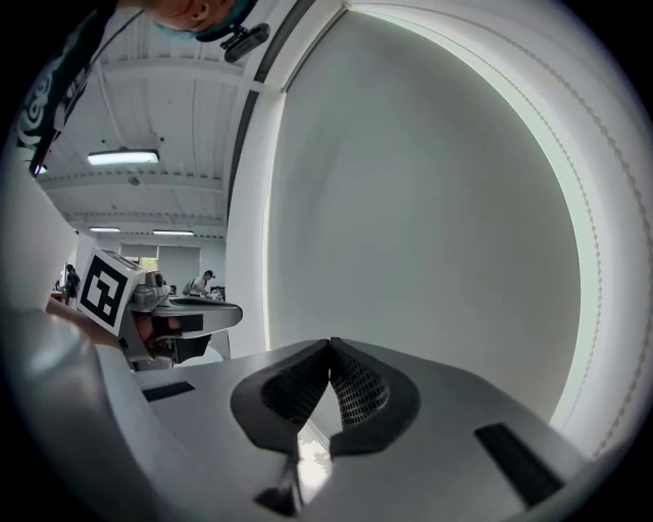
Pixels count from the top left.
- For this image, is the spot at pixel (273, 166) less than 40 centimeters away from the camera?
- no
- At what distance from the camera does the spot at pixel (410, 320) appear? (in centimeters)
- 14.9 centimeters
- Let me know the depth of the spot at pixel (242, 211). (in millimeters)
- 690 millimeters
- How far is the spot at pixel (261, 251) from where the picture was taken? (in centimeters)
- 69.8 centimeters
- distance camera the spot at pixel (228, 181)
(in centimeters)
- 228.9 centimeters
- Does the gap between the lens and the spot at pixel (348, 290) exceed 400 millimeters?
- no
